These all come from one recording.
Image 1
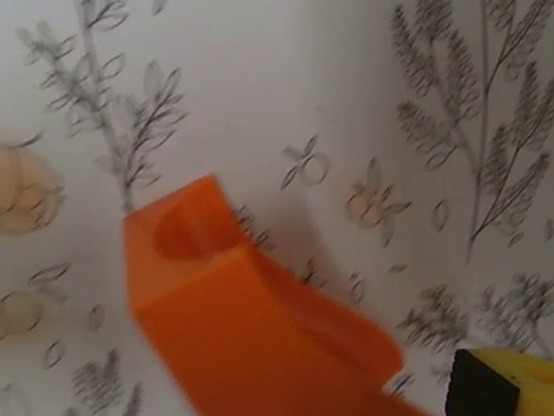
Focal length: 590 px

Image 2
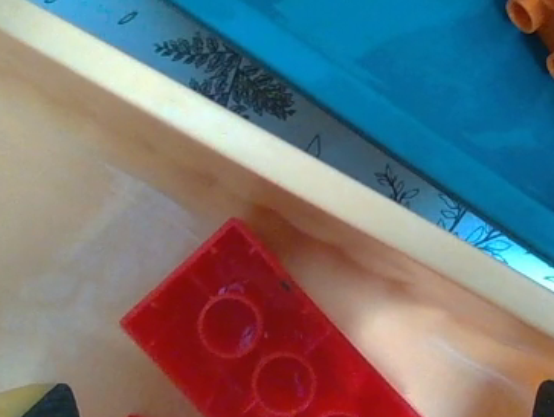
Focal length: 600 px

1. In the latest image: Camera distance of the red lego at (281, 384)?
About 4.7 inches.
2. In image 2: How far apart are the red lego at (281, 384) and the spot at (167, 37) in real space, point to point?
About 3.3 inches.
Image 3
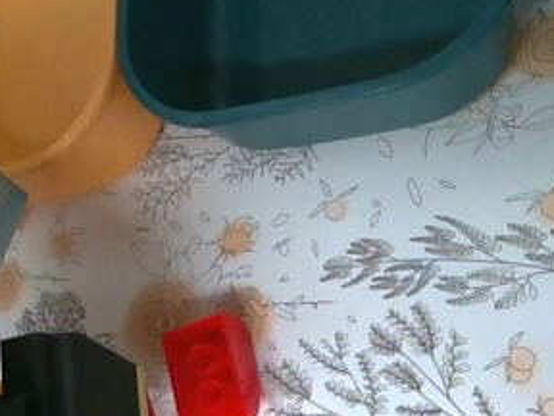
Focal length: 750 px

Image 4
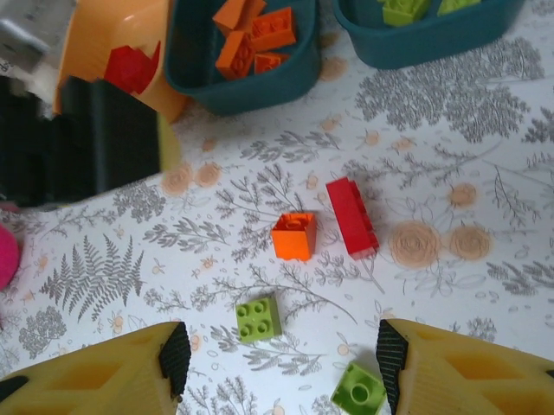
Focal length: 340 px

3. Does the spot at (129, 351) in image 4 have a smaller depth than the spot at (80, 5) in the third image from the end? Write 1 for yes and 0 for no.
1
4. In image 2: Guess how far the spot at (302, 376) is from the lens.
About 4.6 inches.
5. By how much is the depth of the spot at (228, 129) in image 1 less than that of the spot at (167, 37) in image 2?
1.4 inches.
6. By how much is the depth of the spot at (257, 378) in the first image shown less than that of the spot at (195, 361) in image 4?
8.7 inches.
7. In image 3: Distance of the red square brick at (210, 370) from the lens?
About 12.2 inches.
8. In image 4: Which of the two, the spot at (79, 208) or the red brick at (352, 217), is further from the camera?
The spot at (79, 208).
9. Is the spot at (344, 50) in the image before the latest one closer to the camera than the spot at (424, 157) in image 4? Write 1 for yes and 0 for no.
0
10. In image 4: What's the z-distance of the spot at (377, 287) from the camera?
About 10.8 inches.
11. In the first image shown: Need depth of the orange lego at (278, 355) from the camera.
About 3.6 inches.
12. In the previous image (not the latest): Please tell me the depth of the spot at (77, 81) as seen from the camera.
About 16.2 inches.
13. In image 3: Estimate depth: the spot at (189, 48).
About 14.0 inches.
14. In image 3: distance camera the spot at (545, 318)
About 11.2 inches.
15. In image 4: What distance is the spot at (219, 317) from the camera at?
About 12.5 inches.
